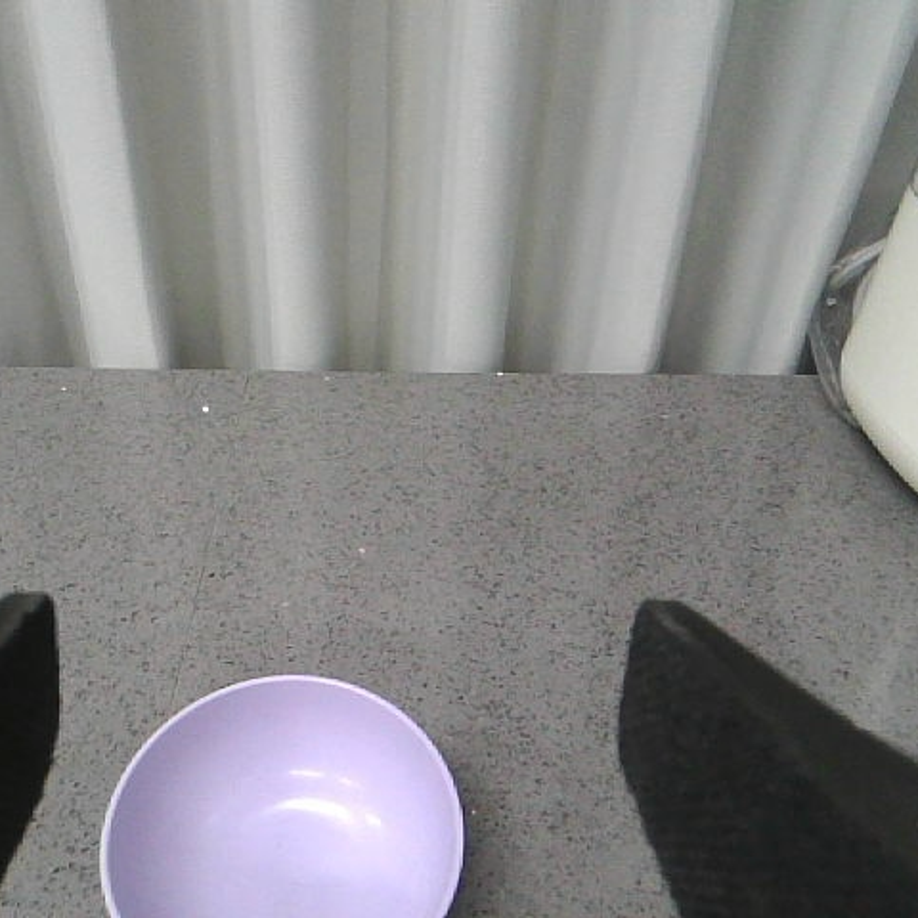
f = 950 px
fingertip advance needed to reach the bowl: 22.6 cm.
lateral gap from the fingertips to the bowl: 2.4 cm left.
